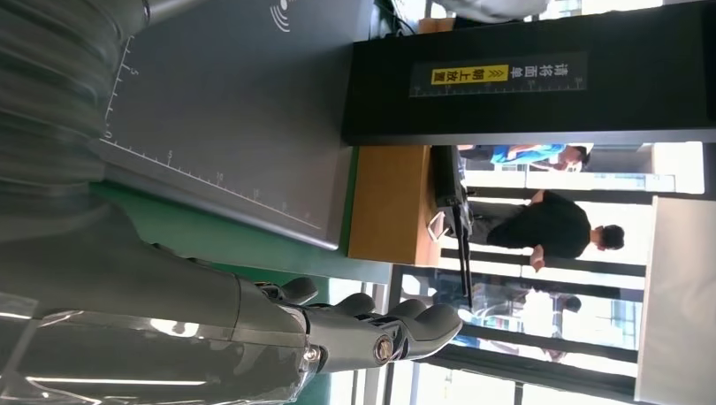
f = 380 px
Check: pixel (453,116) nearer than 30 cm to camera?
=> no
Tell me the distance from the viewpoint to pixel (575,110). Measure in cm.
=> Its depth is about 42.2 cm.
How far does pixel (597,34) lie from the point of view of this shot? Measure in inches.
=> Maybe 16.9 in.
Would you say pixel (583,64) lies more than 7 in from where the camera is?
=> yes
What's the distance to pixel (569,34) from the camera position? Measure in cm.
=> Estimated at 44.2 cm.
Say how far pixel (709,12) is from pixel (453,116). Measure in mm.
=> Roughly 273 mm in a straight line.
